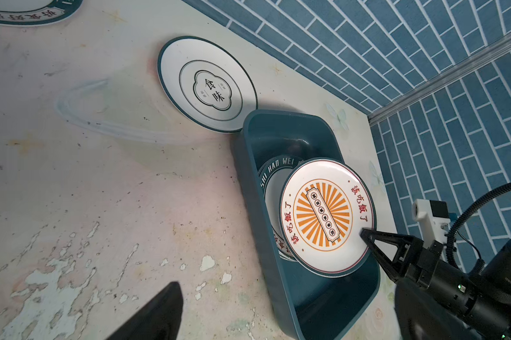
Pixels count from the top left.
Vertical direction only, in the image: which way is the teal plastic bin at [308, 305] from the cloud-outline plate at [209, 87], up or down?
A: up
B: down
-> B
To bring the teal plastic bin at [308, 305] to the cloud-outline plate at [209, 87], is the motion to the right or to the left in the image?
A: right
B: left
-> B
